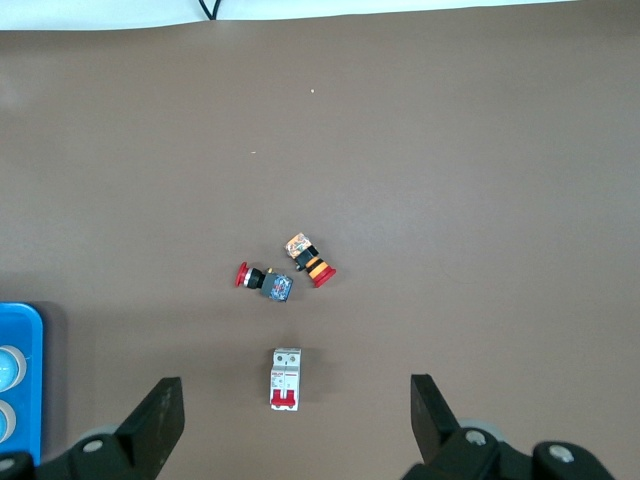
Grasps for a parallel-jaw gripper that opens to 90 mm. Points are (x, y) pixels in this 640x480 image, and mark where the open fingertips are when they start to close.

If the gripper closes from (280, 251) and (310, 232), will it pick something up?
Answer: Yes

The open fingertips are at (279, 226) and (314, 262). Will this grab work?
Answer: No

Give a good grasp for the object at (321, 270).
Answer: [[283, 246], [338, 273]]

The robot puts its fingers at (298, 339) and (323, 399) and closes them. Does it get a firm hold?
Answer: No

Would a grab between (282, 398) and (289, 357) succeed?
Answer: No

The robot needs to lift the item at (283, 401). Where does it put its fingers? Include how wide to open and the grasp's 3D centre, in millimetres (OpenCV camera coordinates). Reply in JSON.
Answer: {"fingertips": [[265, 377], [306, 378]], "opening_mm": 56, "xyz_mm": [-49, 186, 526]}

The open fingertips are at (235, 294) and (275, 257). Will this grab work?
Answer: Yes

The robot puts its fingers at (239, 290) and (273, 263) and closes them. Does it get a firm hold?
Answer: Yes

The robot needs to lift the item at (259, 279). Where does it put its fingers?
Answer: [[259, 298], [273, 261]]

